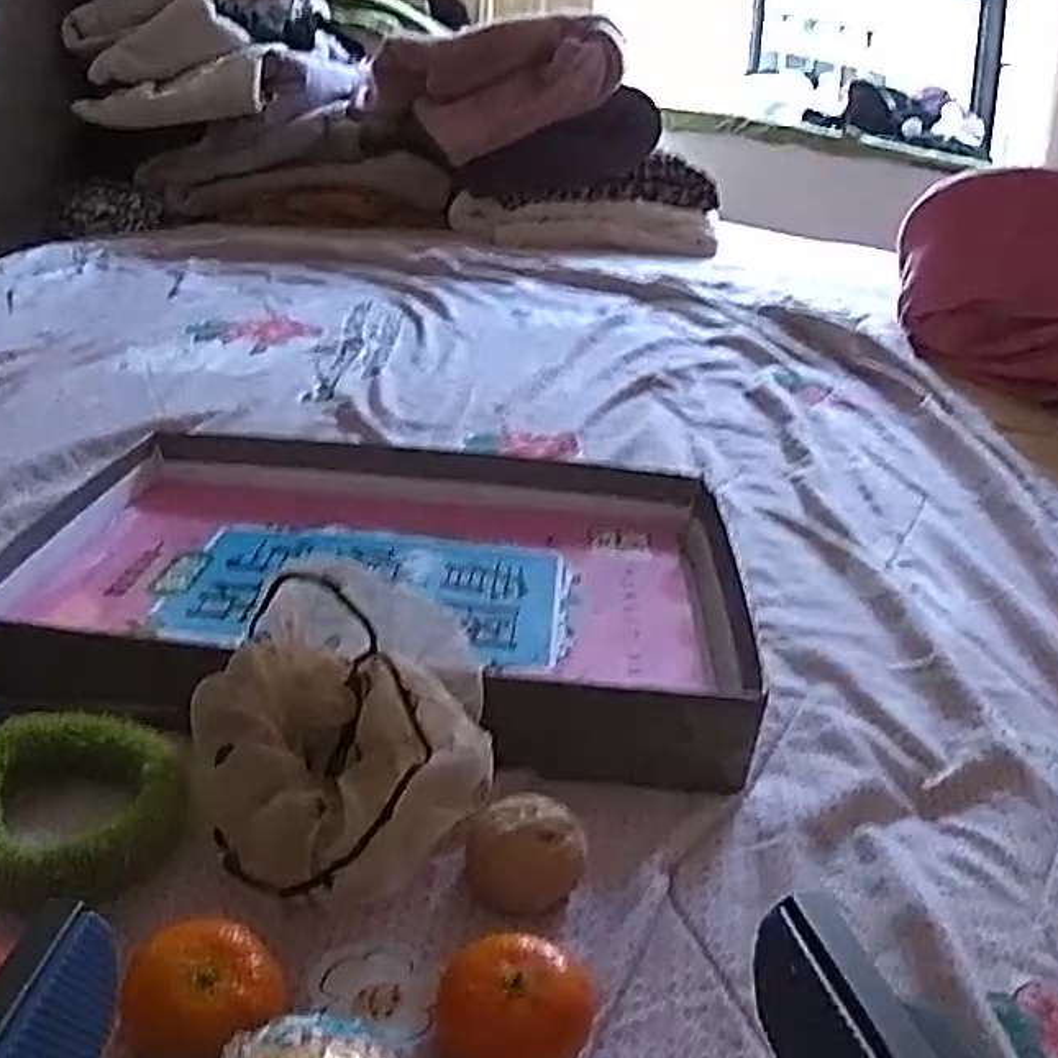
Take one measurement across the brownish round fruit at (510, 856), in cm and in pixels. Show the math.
Physical span ≈ 3.4 cm
Edge pixels: (465, 856), (588, 856)
Span in the image = 588 - 465 = 123 px
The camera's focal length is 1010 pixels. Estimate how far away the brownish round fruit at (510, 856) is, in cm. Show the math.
Depth = focal length · physical span / span in the image = 1010 · 3.4 / 123 = 27.9 cm
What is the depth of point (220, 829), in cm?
28.2
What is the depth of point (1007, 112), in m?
2.79
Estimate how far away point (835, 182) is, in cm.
262.8
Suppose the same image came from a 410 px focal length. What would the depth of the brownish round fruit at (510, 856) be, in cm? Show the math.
Depth = focal length · physical span / span in the image = 410 · 3.4 / 123 = 11.3 cm
